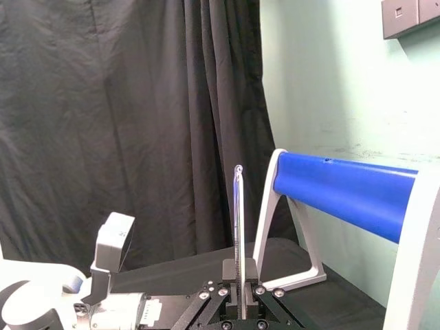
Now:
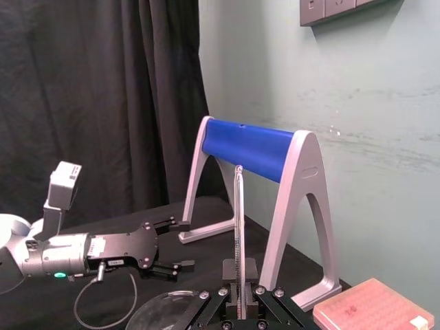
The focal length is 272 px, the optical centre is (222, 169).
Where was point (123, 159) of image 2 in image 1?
[186, 193]
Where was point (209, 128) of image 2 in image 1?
[281, 162]
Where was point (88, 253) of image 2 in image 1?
[141, 320]
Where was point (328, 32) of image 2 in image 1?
[423, 40]
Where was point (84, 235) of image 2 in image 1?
[139, 295]
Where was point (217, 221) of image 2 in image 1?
[293, 271]
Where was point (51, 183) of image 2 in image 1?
[99, 243]
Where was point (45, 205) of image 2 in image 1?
[93, 267]
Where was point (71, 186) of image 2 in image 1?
[121, 244]
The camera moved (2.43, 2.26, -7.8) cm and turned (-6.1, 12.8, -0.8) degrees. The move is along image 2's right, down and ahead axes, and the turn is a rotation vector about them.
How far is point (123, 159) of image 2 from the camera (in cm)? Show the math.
In image 1: (186, 193)
Lens distortion: small
With the camera's turn undone = (186, 193) rotated by (6.1, -12.8, 0.8) degrees = (121, 163)
Disparity in y = 163 − 159 = 4 px, too small to triangulate
Depth ≈ 113.7 cm
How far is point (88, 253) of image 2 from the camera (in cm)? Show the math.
In image 1: (141, 320)
Lens distortion: small
With the camera's turn undone = (141, 320) rotated by (6.1, -12.8, 0.8) degrees = (73, 295)
Disparity in y = 295 − 253 = 42 px
Pixels from centre = 295 − 169 = 126 px
Depth = (focal length × move down − pixels from centre × move ahead) / disparity = (272 × 2.26 − 126 × (-7.8)) / 42 = (614.72 − (-982.8)) / 42 = 1597.52 / 42 = 38.0 cm
